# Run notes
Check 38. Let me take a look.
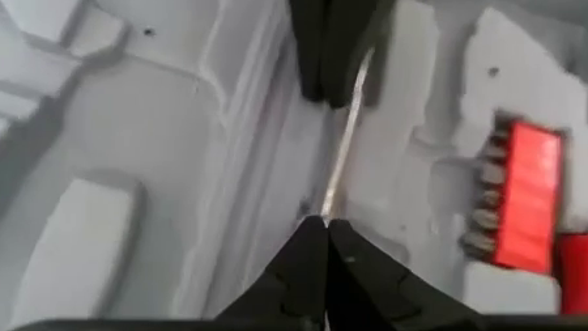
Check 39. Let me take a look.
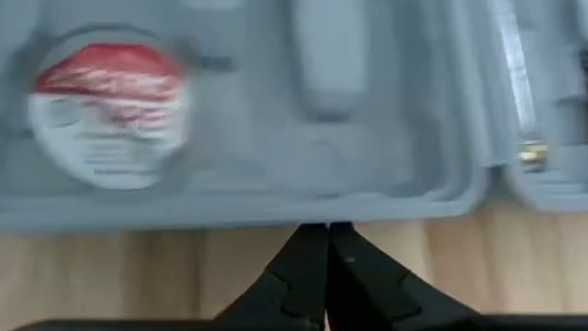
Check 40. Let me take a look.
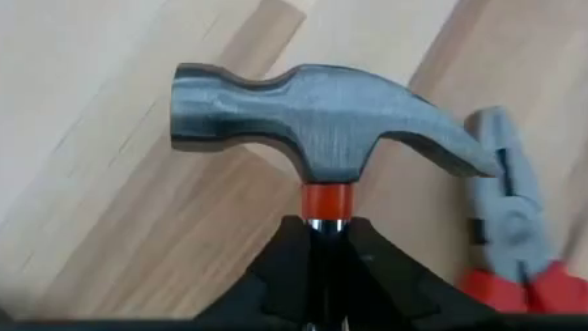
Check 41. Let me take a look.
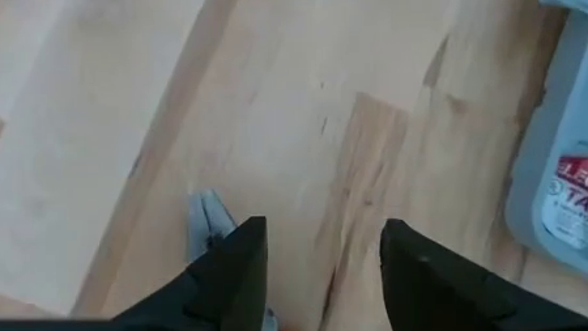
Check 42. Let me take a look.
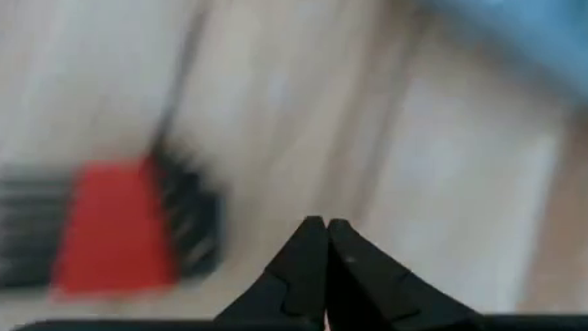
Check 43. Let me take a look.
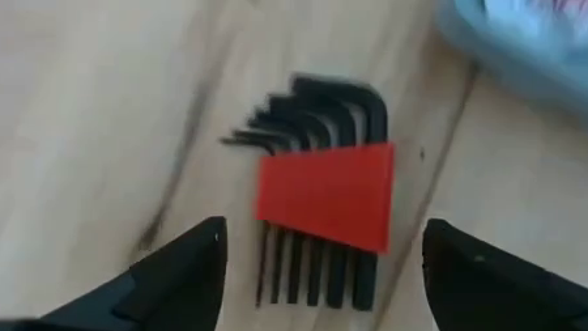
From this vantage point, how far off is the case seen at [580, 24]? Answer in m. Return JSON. {"value_m": 0.115}
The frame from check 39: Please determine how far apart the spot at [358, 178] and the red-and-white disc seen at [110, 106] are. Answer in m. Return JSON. {"value_m": 0.065}
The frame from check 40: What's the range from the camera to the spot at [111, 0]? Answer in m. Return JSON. {"value_m": 0.144}
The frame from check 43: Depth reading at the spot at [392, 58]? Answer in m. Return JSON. {"value_m": 0.128}
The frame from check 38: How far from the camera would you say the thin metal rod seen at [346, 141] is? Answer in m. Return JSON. {"value_m": 0.145}
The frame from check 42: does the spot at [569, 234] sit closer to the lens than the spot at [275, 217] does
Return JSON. {"value": false}
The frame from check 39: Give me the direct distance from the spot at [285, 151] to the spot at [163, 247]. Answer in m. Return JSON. {"value_m": 0.039}
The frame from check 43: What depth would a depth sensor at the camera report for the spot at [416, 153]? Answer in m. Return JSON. {"value_m": 0.126}
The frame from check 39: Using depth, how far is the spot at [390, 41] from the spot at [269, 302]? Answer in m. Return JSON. {"value_m": 0.094}
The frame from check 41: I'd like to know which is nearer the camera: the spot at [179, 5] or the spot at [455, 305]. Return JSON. {"value": "spot at [455, 305]"}
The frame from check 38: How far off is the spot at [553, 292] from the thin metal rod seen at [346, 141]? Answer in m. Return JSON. {"value_m": 0.082}
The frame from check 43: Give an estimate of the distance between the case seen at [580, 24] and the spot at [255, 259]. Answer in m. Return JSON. {"value_m": 0.111}
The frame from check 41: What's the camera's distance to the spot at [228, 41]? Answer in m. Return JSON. {"value_m": 0.153}
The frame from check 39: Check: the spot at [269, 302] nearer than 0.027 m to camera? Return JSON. {"value": false}
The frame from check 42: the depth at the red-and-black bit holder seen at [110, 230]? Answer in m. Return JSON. {"value_m": 0.112}
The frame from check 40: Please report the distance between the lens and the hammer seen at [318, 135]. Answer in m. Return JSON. {"value_m": 0.092}
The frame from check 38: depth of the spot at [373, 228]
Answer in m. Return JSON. {"value_m": 0.139}
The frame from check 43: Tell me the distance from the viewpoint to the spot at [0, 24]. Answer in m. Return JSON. {"value_m": 0.119}
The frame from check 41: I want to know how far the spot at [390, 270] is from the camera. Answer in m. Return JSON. {"value_m": 0.094}
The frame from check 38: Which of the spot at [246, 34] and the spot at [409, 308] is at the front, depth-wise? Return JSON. {"value": "spot at [409, 308]"}
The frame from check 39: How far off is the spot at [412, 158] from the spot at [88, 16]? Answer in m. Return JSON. {"value_m": 0.094}
